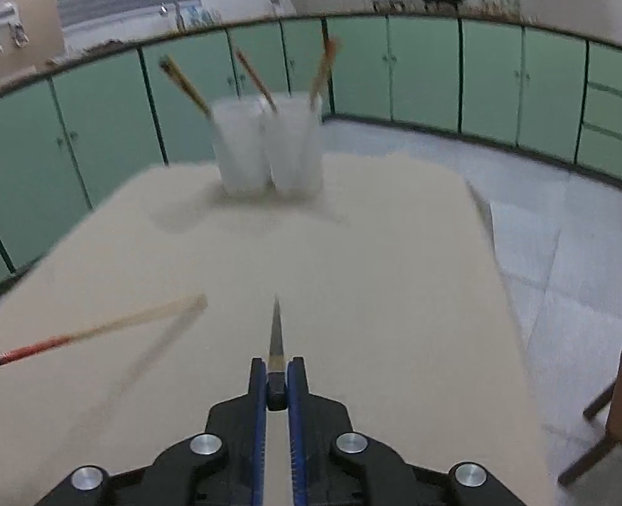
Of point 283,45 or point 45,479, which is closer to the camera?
point 45,479

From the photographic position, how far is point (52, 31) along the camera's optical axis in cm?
121.6

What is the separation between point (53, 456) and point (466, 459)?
29.3 cm

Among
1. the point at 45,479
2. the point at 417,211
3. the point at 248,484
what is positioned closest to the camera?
the point at 248,484

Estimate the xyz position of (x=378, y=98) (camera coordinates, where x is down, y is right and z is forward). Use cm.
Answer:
(-101.6, 45.7, 238.4)

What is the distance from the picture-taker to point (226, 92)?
184.5 cm

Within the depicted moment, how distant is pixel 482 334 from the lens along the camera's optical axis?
29.4 centimetres

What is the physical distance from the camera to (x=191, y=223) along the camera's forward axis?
1.575ft

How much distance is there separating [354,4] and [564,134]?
72.12 inches

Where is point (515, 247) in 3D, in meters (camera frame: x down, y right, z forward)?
(-0.026, 0.744, 1.258)

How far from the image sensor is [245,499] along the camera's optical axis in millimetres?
64

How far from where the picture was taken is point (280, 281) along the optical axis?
370 mm

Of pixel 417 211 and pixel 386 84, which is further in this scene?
pixel 386 84

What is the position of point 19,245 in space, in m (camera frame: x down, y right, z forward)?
(-0.043, -1.184, 1.248)

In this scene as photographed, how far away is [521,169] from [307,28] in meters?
1.553

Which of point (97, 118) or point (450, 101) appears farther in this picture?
point (450, 101)

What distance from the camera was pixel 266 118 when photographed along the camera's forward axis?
0.458 metres

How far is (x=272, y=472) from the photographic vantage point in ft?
0.693

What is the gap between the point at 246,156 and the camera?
50.1 cm

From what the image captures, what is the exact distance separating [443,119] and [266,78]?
1086 millimetres

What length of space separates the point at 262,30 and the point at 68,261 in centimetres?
193.9

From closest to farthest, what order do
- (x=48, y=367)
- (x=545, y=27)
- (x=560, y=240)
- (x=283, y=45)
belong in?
1. (x=48, y=367)
2. (x=560, y=240)
3. (x=545, y=27)
4. (x=283, y=45)

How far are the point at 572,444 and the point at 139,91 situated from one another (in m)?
1.958
